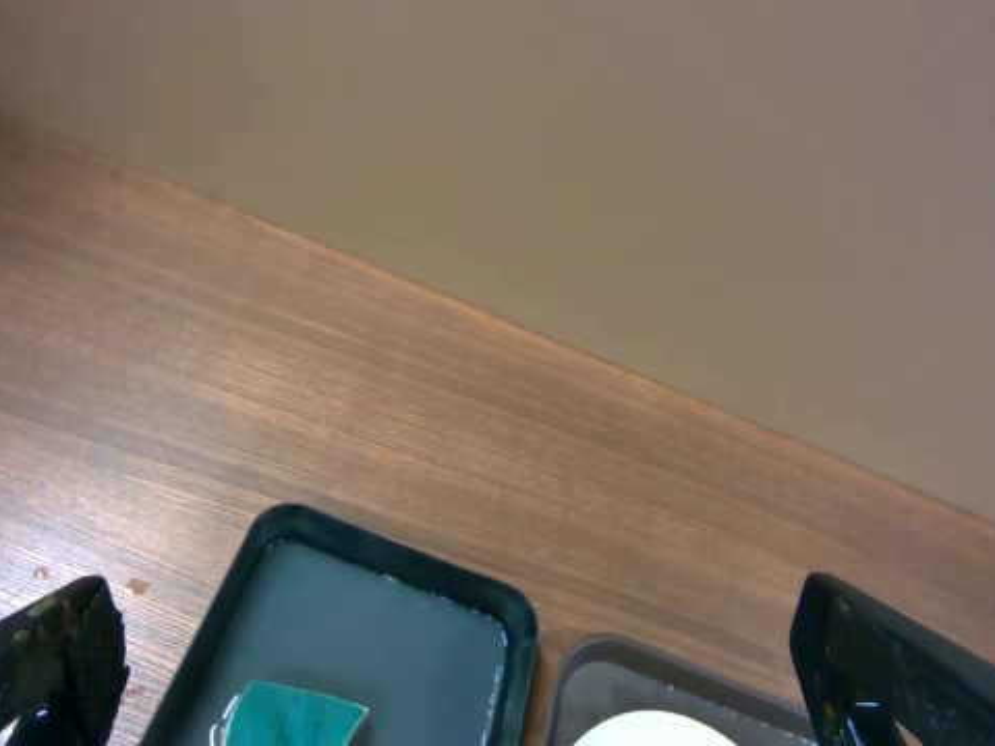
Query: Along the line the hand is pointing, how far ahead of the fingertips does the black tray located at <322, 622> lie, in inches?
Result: 9.2
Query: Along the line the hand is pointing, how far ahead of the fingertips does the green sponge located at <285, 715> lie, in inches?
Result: 6.6
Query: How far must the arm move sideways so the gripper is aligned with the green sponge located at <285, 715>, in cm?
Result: left by 9.1
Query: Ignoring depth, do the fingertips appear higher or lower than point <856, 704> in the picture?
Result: higher
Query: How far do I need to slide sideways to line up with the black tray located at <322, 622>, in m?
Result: left by 0.084
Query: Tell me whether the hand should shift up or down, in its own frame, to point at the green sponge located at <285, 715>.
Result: down
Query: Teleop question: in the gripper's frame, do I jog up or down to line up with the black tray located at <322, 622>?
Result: down
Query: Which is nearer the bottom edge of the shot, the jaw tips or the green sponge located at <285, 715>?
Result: the green sponge located at <285, 715>
